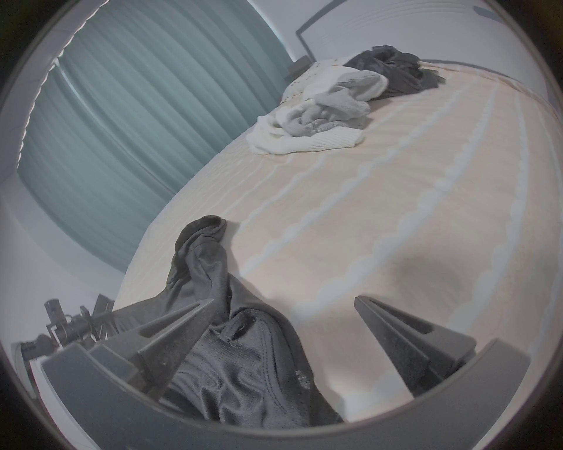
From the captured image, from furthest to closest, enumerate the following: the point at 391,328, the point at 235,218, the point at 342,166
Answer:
the point at 235,218 → the point at 342,166 → the point at 391,328

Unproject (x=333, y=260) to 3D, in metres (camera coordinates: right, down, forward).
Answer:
(0.044, 0.030, 0.122)

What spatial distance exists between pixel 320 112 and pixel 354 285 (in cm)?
27.3

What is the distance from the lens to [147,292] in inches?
12.03

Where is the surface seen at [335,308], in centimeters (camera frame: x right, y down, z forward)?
(4.0, 6.1, 9.9)

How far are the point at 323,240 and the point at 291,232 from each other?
0.039m

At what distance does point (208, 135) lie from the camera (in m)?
1.164

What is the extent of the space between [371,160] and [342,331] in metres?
0.183

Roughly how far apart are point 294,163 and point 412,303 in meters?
0.249

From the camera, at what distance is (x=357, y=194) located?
5.77 inches

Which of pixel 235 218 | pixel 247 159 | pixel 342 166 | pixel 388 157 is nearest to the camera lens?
pixel 388 157

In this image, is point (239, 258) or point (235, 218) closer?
point (239, 258)

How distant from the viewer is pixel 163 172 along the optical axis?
117.9 centimetres

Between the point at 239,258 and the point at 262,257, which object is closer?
the point at 262,257

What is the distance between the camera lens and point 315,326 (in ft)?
0.321

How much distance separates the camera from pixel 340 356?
77 mm

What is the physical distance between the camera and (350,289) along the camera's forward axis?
101mm

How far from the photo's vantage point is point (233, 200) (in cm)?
30.2

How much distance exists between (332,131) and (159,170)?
62.72 inches

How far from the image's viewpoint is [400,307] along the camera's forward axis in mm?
75

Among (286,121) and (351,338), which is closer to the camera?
(351,338)

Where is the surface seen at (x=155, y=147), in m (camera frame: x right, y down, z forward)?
(-1.126, -0.700, 1.030)

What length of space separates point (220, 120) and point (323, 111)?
4.280ft
